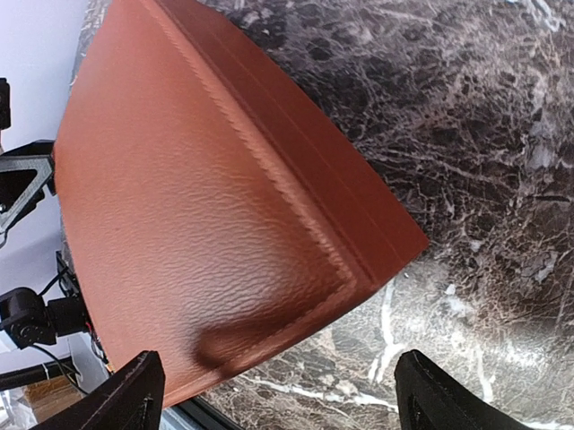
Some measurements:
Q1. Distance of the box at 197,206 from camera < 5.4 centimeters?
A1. No

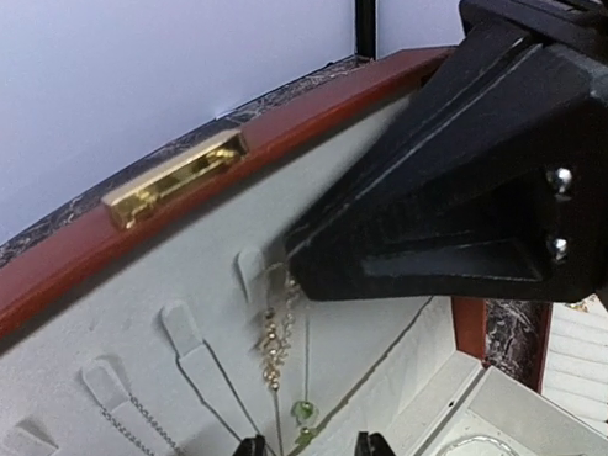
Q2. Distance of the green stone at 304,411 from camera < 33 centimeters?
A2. Yes

